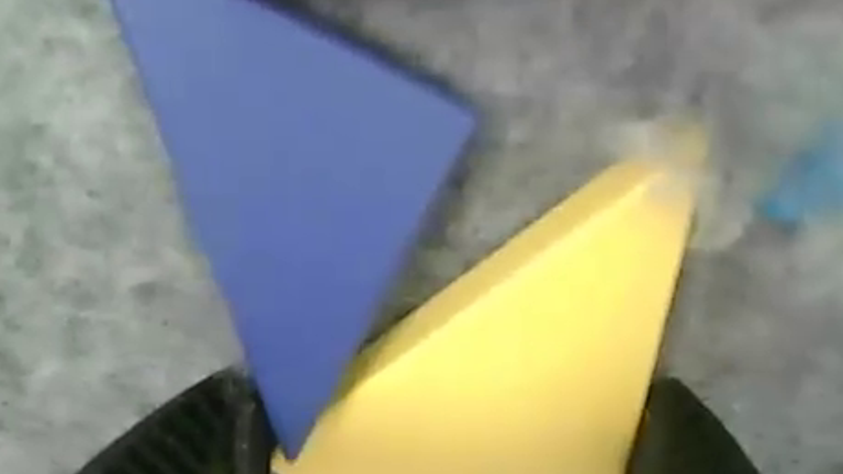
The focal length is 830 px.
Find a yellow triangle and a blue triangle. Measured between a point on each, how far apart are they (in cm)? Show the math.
Yellow triangle: at (471, 451), depth ≈ 10.9 cm
Blue triangle: at (311, 153), depth ≈ 9.3 cm
Gap in the image plane ≈ 4.3 cm
Depth gap = 10.9 - 9.3 = 1.6 cm
Distance = √(gap in the image plane² + depth gap²) = √(4.3² + 1.6²) = 4.6 cm
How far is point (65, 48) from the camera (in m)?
0.098
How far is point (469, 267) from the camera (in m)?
0.107
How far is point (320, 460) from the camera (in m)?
0.114
